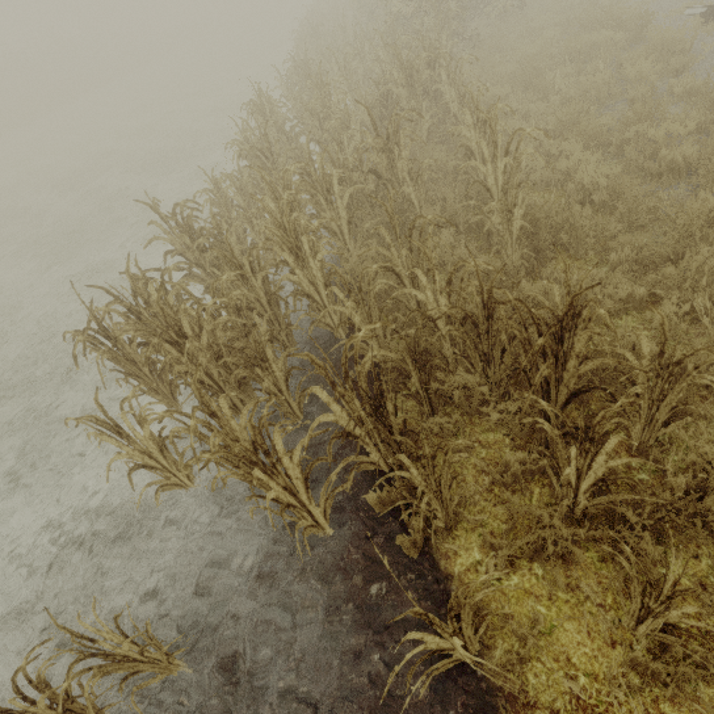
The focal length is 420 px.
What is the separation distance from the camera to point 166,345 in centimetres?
406

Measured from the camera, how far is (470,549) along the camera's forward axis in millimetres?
3453

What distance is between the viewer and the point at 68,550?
4.70m

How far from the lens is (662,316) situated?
8.66 ft

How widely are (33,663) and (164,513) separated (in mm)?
1547

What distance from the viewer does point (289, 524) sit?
13.4ft

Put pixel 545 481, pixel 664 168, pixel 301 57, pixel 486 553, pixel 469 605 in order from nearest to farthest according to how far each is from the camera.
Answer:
1. pixel 469 605
2. pixel 486 553
3. pixel 545 481
4. pixel 664 168
5. pixel 301 57

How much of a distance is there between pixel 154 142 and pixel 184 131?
4.73 feet

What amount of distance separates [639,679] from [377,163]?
6.19 meters

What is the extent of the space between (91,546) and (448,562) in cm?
382

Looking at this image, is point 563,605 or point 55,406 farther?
point 55,406

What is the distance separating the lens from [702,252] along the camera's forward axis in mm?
3974

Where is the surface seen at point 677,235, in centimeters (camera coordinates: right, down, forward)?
(344, -131, 445)

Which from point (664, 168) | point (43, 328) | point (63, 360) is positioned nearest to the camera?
point (664, 168)

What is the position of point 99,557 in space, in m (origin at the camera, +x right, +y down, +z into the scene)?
(-2.71, 2.09, 4.53)

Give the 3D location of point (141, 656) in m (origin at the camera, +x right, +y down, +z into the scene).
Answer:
(-1.56, 2.16, 3.16)

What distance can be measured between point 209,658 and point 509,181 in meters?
5.87

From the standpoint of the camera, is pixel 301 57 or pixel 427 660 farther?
pixel 301 57

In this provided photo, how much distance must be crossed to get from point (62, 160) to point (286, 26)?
89.5ft

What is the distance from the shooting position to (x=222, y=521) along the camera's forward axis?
435 cm

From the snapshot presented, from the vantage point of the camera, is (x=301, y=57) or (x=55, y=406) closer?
(x=55, y=406)

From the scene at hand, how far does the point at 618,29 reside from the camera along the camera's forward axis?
9309 millimetres
